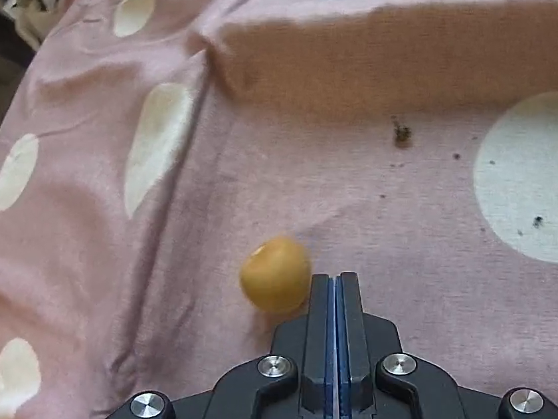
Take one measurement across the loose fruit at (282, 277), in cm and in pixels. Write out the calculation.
True size ≈ 2.8 cm
Edge pixels: (249, 302), (310, 258)
Size in the image = √((310 − 249)² + (302 − 258)²) = 75 px
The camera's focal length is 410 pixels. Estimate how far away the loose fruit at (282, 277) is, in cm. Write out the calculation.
Depth = focal length × true size ÷ size in the image = 410 × 2.8 ÷ 75 = 15.3 cm
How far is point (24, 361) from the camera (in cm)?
18.6
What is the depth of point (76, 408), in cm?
14.6
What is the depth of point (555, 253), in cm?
12.9
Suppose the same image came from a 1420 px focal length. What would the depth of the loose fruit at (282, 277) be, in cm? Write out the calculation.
Depth = focal length × true size ÷ size in the image = 1420 × 2.8 ÷ 75 = 53.0 cm
